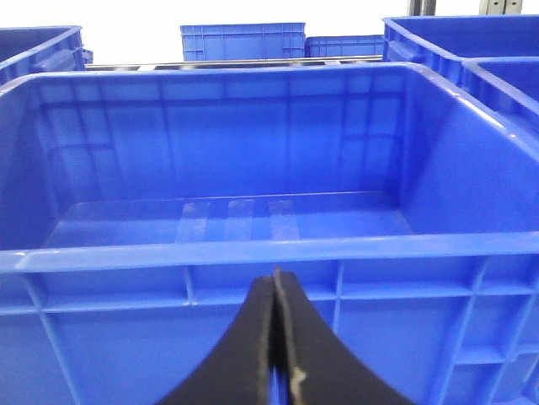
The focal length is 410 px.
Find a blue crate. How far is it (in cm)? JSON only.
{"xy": [280, 40], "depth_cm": 108.9}
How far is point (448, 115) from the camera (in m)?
0.355
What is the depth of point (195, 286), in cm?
18.7
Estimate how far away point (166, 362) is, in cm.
21.0
